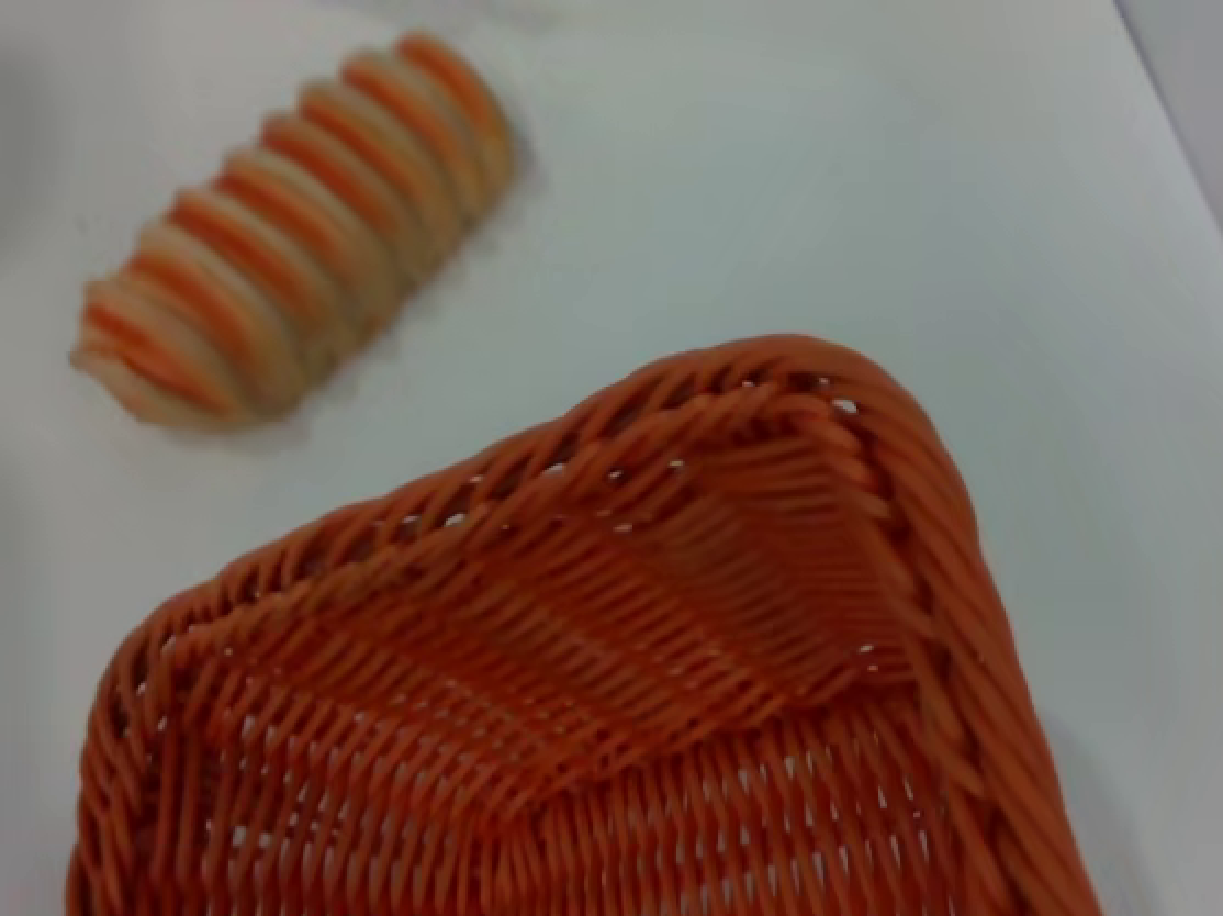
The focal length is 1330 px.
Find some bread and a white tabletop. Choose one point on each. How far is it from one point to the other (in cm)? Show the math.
Bread: at (297, 231), depth ~ 36.6 cm
White tabletop: at (923, 244), depth ~ 42.0 cm
Gap in the image plane ~ 18.0 cm
Depth gap = 42.0 - 36.6 = 5.4 cm
Distance = sqrt(gap in the image plane**2 + depth gap**2) = sqrt(18.0**2 + 5.4**2) = 18.8 cm
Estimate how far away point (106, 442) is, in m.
0.379
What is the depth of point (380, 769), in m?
0.318
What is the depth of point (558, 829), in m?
0.338
